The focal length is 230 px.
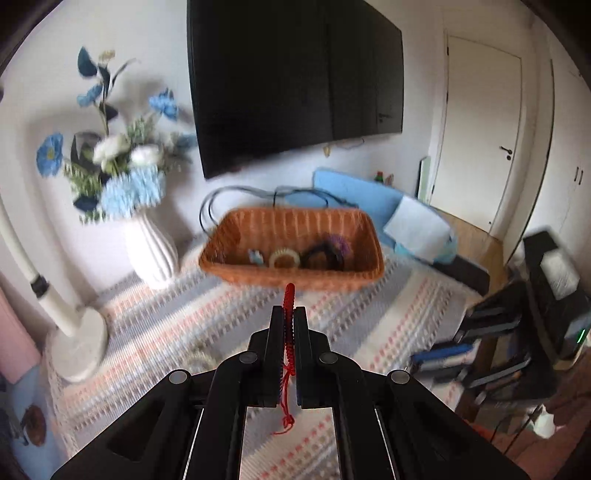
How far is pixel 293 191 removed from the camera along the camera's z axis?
686 mm

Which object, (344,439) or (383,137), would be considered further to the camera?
(383,137)

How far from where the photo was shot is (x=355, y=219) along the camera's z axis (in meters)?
0.444

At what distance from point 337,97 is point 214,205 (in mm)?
438

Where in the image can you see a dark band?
[321,254]

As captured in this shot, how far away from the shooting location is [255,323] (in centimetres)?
32.7

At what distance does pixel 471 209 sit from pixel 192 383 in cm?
276.9

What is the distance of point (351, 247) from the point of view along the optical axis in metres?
0.433

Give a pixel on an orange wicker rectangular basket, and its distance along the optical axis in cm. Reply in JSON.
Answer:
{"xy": [236, 236], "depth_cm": 46.1}

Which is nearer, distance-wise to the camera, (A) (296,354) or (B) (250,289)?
(A) (296,354)

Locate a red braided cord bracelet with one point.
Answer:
[288,332]

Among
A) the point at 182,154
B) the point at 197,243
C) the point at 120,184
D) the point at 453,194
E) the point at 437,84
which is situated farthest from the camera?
the point at 453,194

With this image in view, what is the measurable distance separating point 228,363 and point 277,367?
19 millimetres

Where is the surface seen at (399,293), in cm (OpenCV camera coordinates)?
(18.6, 7.1, 35.4)

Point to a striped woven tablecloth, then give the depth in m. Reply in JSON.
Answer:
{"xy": [177, 325], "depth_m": 0.320}

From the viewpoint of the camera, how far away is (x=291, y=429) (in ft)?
0.666

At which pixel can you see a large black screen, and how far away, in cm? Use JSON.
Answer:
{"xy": [295, 81], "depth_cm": 39.5}

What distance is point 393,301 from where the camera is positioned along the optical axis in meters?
0.341

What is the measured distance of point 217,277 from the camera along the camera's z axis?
15.90 inches

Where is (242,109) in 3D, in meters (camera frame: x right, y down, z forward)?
(-0.089, -0.260, 0.349)

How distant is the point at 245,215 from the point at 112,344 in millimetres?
371

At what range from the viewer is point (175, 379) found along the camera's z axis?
0.222 feet
